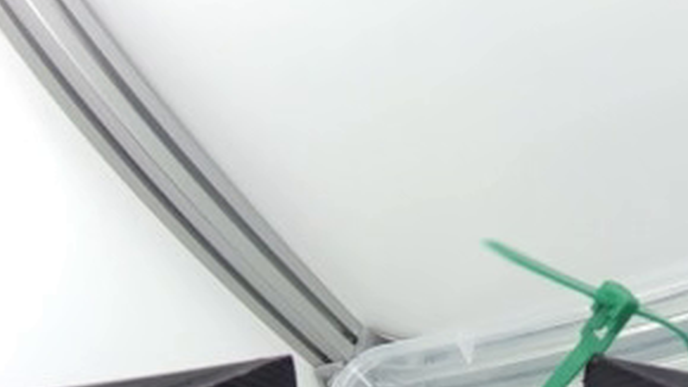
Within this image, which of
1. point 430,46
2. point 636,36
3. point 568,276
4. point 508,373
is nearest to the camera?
point 636,36

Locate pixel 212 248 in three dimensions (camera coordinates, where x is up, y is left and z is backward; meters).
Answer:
(-0.037, 0.093, -0.370)

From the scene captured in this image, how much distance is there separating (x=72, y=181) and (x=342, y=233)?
19.2cm

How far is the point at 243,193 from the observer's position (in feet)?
1.265

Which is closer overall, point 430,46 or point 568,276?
point 430,46

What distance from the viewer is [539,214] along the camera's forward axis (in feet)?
1.072

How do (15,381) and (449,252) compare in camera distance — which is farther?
(449,252)

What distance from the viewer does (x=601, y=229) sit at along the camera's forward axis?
32.0 centimetres

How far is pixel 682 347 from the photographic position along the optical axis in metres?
0.307

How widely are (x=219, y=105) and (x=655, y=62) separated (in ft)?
0.867

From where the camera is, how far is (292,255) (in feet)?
1.329

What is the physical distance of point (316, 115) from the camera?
328 millimetres

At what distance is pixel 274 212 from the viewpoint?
0.390 metres

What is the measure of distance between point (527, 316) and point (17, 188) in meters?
0.363

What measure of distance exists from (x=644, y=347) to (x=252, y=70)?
32.0 cm

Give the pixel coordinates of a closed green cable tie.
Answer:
[596,328]

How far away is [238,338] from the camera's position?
1.251 feet

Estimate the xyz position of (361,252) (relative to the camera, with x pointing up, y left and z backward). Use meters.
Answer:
(-0.043, -0.013, -0.392)
